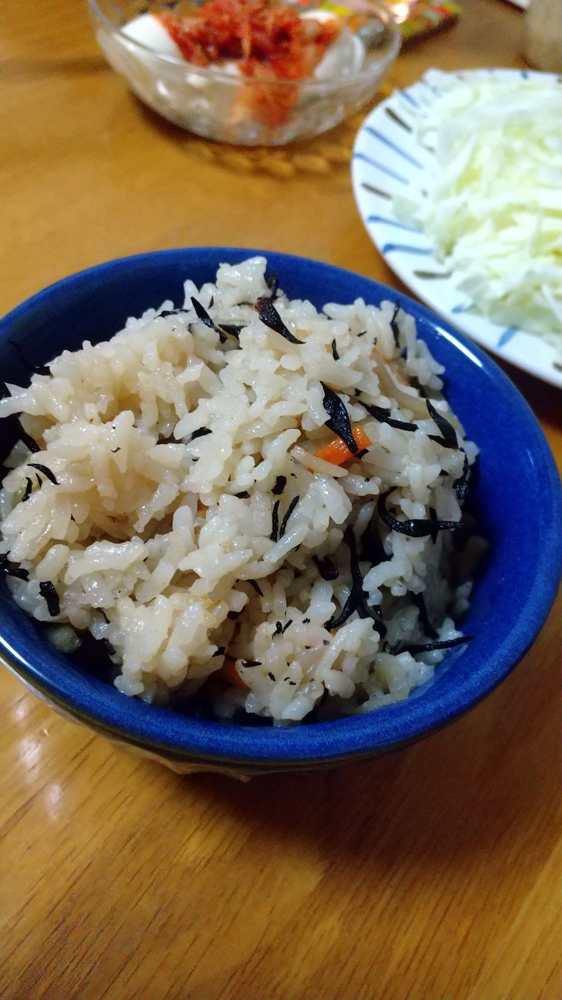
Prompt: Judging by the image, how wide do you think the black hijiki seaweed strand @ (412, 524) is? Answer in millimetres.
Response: I'd put it at 4 millimetres.

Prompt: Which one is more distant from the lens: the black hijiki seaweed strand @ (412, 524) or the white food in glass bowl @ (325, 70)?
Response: It's the white food in glass bowl.

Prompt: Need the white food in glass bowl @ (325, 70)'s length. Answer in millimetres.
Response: Around 100 millimetres long.

